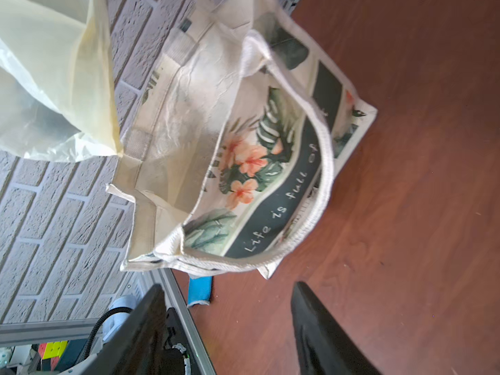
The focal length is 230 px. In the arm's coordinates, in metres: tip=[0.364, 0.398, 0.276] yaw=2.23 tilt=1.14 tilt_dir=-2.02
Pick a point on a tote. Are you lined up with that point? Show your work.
Tote: at (233, 141)
Where the gripper would land, going straight down: (386, 293)
Gap right in the image ≈ -0.033 m
Gap up in the image ≈ 0.105 m
Image right, in the arm's axes = (cos(yaw), sin(yaw)) = (cos(2.23), sin(2.23)) = (-0.612, 0.790)
Image up, in the arm's axes = (-sin(yaw), cos(yaw)) = (-0.790, -0.612)
Move = gap right · image right + gap up · image up = -0.033 · (-0.612, 0.790) + 0.105 · (-0.790, -0.612) = (-0.063, -0.090) m
Goal = tip + move = (0.364, 0.398) + (-0.063, -0.090) = (0.301, 0.308) m
Distance to move = √((-0.063)² + (-0.090)²) = 0.110 m
Lined up (within 0.02 m)? 0.110 ≥ 0.02, so no
